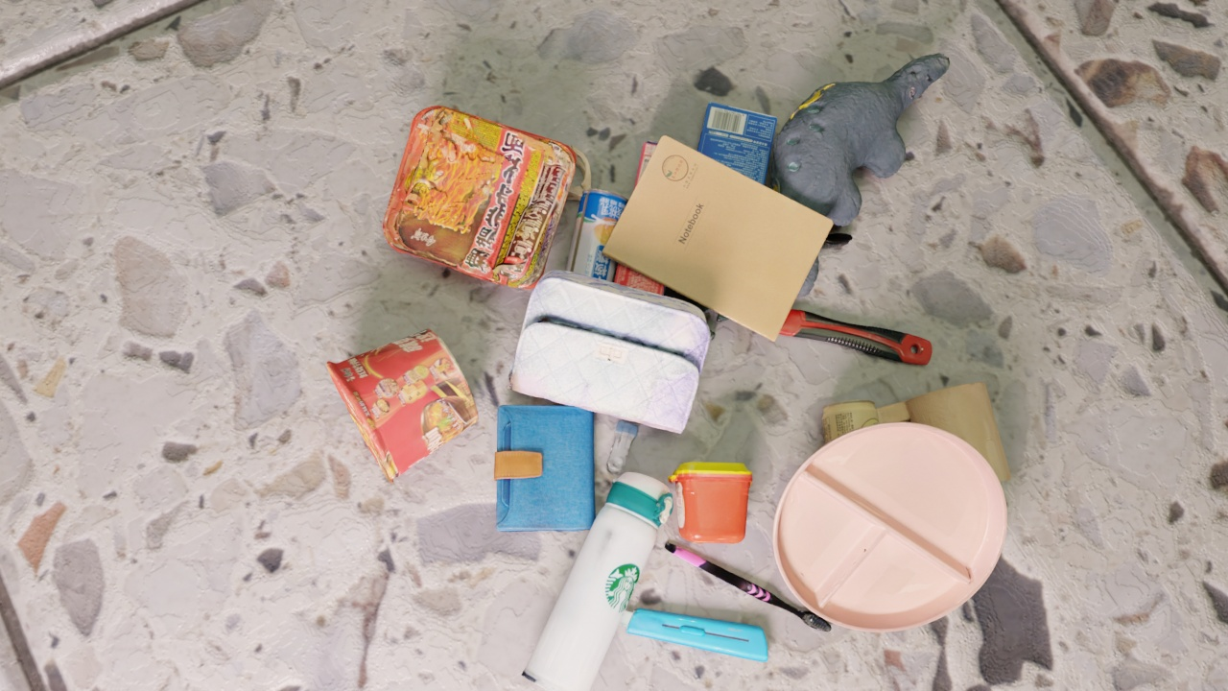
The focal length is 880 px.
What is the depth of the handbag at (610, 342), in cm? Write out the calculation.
Edges: (520, 331), (700, 376)
Actual span ≈ 19.1 cm
Apparent span = sqrt((700 - 520)^2 + (376 - 331)^2) = 186 px
Distance from the camera = focal length * actual span / apparent span = 880 * 19.1 / 186 = 90.4 cm
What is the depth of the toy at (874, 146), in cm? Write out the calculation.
Edges: (946, 57), (833, 227)
Actual span ≈ 23.4 cm
Apparent span = sqrt((946 - 833)^2 + (227 - 57)^2) = 204 px
Distance from the camera = focal length * actual span / apparent span = 880 * 23.4 / 204 = 100.9 cm
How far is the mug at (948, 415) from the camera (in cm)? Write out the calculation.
Edges: (877, 410), (1010, 473)
Actual span ≈ 15.6 cm
Apparent span = sqrt((1010 - 877)^2 + (473 - 410)^2) = 147 px
Distance from the camera = focal length * actual span / apparent span = 880 * 15.6 / 147 = 93.4 cm
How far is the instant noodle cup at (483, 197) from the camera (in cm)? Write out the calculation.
Edges: (397, 172), (559, 222)
Actual span ≈ 18.5 cm
Apparent span = sqrt((559 - 397)^2 + (222 - 172)^2) = 170 px
Distance from the camera = focal length * actual span / apparent span = 880 * 18.5 / 170 = 95.8 cm
